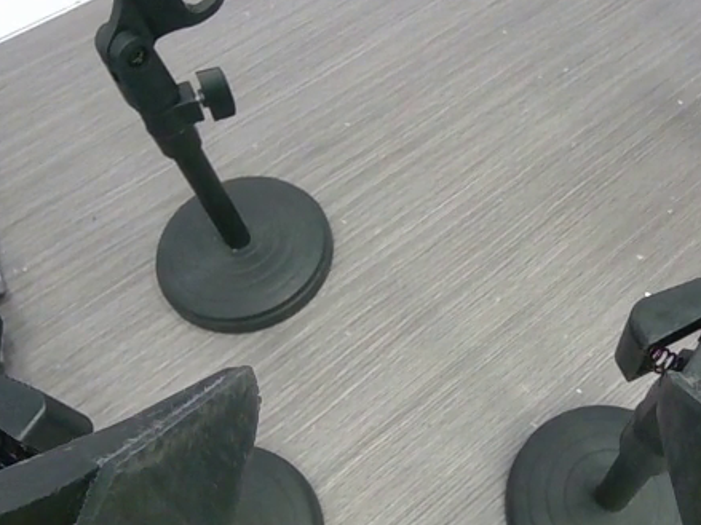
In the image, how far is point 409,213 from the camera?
476mm

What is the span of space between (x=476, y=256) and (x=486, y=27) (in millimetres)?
219

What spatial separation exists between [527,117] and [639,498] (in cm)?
28.7

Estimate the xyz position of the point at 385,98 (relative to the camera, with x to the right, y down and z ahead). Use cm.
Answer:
(2.9, -12.5, 53.5)

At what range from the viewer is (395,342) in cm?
42.6

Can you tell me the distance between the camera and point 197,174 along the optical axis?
39.3cm

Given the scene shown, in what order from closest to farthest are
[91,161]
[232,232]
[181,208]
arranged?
1. [232,232]
2. [181,208]
3. [91,161]

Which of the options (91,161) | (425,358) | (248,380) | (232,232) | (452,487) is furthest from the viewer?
(91,161)

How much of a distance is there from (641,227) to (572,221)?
4.6 centimetres

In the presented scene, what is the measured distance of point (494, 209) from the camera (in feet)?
1.528

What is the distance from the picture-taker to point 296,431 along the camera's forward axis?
1.335 feet

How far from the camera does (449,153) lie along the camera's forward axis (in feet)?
1.631

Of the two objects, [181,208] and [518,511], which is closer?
[518,511]

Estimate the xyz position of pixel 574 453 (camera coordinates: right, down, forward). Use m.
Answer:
(0.121, 0.104, 0.357)

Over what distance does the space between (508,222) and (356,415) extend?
0.540 ft

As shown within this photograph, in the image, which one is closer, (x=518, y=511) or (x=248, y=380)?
(x=248, y=380)

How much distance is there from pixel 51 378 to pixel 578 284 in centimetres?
33.1

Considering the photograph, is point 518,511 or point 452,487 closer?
point 518,511

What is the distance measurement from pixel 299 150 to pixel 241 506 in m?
0.257

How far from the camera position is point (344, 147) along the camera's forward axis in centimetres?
51.5

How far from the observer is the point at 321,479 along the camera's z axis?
1.279ft

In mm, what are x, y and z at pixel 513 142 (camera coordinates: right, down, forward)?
(119, -87, 494)

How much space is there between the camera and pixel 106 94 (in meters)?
0.578
